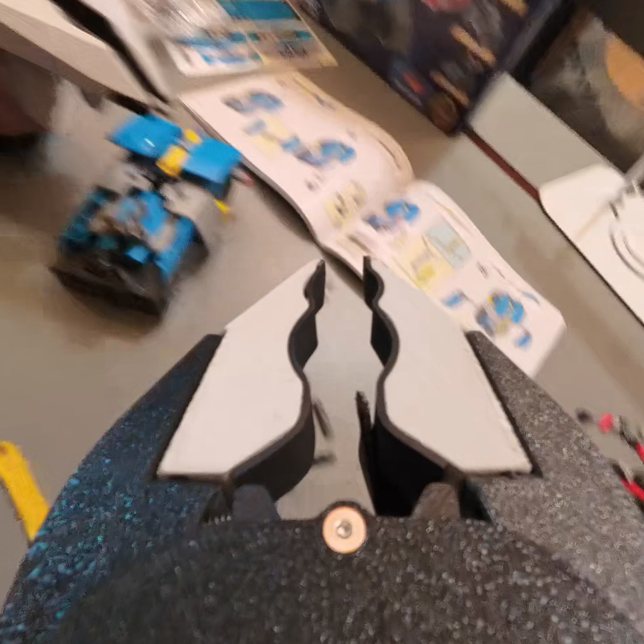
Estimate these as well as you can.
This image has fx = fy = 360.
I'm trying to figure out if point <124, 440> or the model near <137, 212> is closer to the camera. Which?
Point <124, 440>.
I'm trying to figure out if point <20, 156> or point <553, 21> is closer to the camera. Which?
Point <20, 156>.
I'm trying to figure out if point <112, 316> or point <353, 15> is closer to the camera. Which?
Point <112, 316>.
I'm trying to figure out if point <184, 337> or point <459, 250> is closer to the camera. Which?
Point <184, 337>.
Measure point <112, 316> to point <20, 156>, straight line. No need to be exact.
5 inches.
